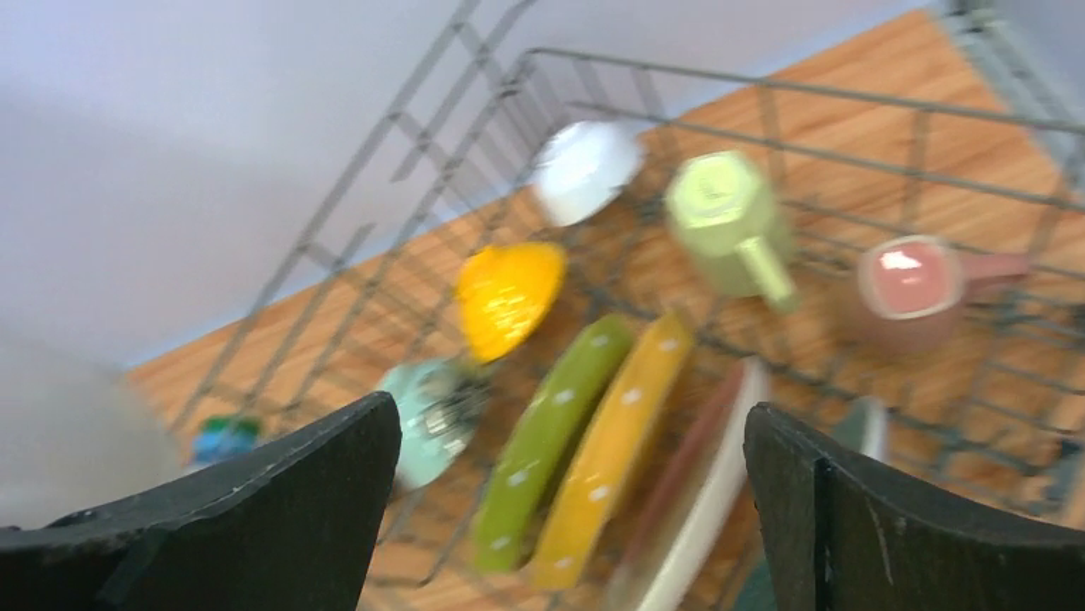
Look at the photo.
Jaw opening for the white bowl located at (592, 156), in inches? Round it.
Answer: Just about 4 inches.
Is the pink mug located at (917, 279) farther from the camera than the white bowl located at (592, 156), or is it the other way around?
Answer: The white bowl is further away.
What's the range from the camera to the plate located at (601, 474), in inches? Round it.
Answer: Its depth is about 12 inches.
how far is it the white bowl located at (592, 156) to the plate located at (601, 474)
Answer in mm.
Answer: It's about 324 millimetres.
